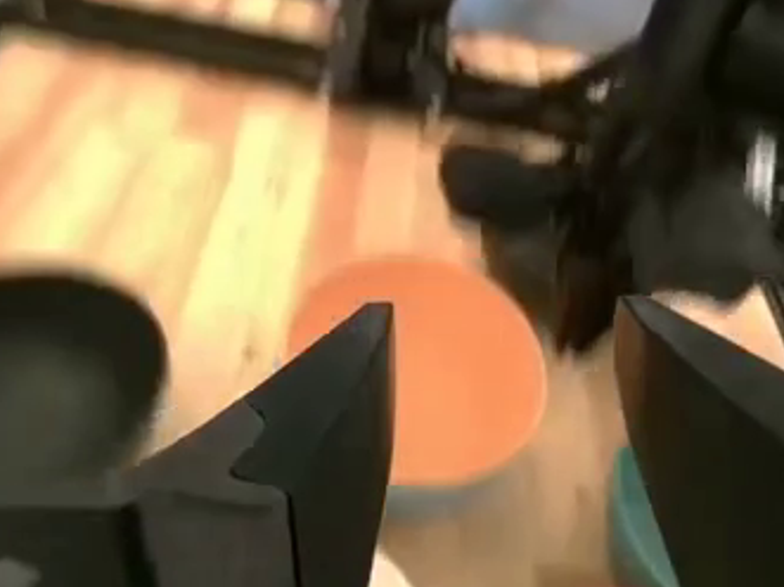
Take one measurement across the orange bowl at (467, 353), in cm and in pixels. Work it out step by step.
Physical span: about 15.2 cm
Edge pixels: (348, 265), (508, 461)
Span in the image = sqrt((508 - 348)^2 + (461 - 265)^2) = 253 px
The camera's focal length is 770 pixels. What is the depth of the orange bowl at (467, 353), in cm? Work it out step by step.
Distance from the camera = focal length * physical span / span in the image = 770 * 15.2 / 253 = 46.3 cm
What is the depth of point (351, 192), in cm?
66.2
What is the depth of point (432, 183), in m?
0.696
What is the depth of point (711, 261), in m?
0.306
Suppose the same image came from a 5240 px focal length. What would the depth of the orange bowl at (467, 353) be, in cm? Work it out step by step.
Distance from the camera = focal length * physical span / span in the image = 5240 * 15.2 / 253 = 314.8 cm
